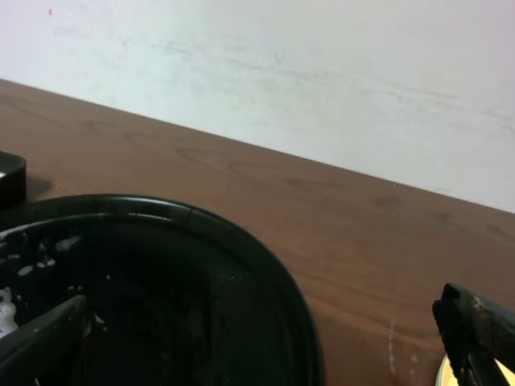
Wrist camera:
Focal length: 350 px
Input: What's the fingertip-to-target distance if the target is the black round tray at x=196, y=301?
Output: 224 mm
